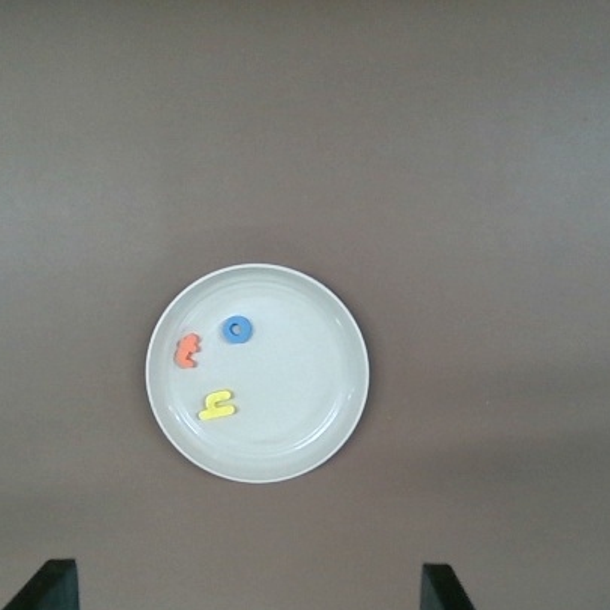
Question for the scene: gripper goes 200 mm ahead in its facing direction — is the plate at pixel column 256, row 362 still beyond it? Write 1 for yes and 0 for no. 1
